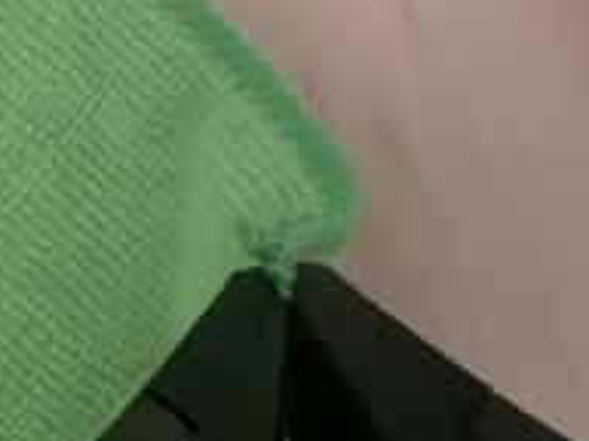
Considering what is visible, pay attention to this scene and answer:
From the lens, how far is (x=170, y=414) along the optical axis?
0.071 meters

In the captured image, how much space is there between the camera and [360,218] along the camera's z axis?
144 millimetres

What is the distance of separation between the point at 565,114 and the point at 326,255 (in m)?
0.041

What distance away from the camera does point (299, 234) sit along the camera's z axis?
0.139 meters

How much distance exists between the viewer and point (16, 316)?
135mm

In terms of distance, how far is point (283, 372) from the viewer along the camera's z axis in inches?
3.31

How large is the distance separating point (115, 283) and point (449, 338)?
48 mm

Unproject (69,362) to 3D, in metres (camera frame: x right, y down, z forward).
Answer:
(-0.031, 0.020, 0.136)

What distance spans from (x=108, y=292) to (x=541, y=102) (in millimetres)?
67

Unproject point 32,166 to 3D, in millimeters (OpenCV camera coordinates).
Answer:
(-37, -7, 135)

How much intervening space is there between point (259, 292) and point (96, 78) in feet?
0.168

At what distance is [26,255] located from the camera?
0.135m

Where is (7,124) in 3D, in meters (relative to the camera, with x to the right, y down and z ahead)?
(-0.040, -0.013, 0.134)

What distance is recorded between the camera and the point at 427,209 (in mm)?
145

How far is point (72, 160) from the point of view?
13.5cm

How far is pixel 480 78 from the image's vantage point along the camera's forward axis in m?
0.146

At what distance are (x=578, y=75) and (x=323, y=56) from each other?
37mm
